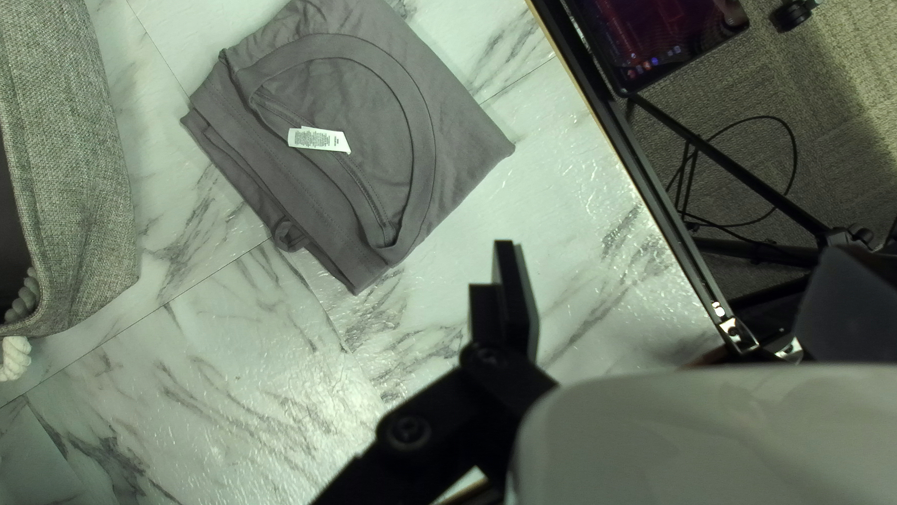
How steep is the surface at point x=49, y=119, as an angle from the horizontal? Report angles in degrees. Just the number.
78
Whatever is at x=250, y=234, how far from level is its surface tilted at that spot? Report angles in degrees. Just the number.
0
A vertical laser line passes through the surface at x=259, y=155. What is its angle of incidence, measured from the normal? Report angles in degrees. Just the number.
12
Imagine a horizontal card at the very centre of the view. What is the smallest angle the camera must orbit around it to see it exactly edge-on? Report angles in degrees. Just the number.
86
